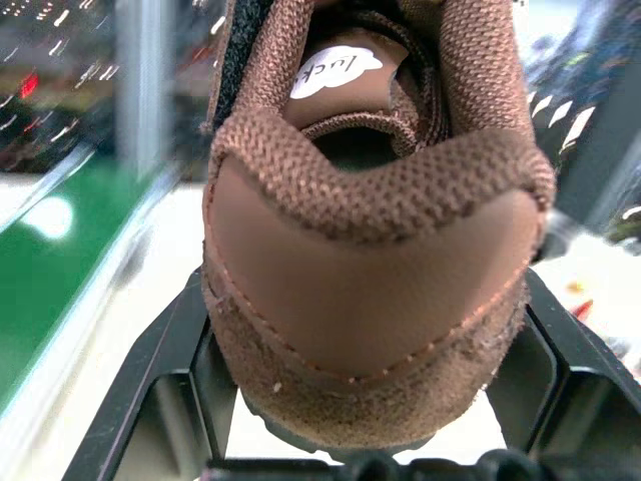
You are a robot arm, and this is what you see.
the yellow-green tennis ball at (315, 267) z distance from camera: yellow-green tennis ball not found
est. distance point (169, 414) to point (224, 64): 6.8 centimeters
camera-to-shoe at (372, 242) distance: 5.3 centimeters
